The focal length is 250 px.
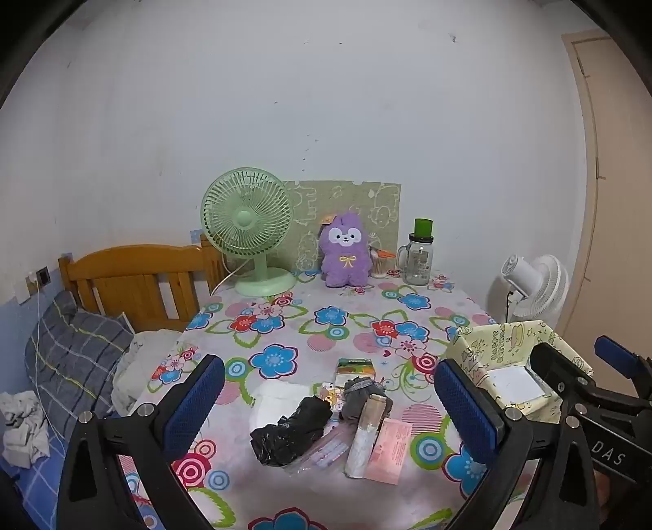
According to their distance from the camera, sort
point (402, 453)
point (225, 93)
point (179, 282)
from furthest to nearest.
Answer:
1. point (179, 282)
2. point (225, 93)
3. point (402, 453)

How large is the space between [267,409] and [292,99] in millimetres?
783

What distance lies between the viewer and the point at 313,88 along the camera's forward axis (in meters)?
0.589

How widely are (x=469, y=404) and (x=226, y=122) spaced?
2.786 ft

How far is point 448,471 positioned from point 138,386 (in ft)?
1.988

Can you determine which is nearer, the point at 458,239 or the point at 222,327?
the point at 222,327

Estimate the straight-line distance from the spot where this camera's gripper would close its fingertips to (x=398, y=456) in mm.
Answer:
206

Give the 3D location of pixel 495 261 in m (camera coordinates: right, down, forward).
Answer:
(0.660, -0.093, 0.836)

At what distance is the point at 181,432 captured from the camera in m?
0.063

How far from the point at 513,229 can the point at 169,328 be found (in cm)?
140.7

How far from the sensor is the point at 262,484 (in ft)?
0.669

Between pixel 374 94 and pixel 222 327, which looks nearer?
pixel 222 327

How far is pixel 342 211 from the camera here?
750mm

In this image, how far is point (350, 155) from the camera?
68.3cm

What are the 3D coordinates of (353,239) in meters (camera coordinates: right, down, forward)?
(0.069, -0.127, 0.689)

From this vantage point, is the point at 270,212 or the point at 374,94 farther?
the point at 374,94

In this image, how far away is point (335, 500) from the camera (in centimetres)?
18.9

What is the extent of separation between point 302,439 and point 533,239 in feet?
3.711

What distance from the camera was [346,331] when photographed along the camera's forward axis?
0.494m

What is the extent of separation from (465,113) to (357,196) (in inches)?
20.09

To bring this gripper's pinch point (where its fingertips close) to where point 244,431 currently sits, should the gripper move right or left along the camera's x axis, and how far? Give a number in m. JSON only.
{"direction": "left", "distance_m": 0.108}

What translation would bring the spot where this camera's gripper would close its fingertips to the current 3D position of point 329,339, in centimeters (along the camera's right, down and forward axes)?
(0.2, 6.8, 33.5)

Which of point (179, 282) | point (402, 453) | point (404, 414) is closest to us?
point (402, 453)

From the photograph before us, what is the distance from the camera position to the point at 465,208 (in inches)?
29.77

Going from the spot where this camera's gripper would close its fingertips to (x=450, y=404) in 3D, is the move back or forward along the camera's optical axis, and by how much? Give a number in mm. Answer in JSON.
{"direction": "back", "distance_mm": 44}

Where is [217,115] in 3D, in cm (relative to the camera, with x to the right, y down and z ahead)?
(-34.9, -53.1, 59.8)

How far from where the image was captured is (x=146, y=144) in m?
0.598
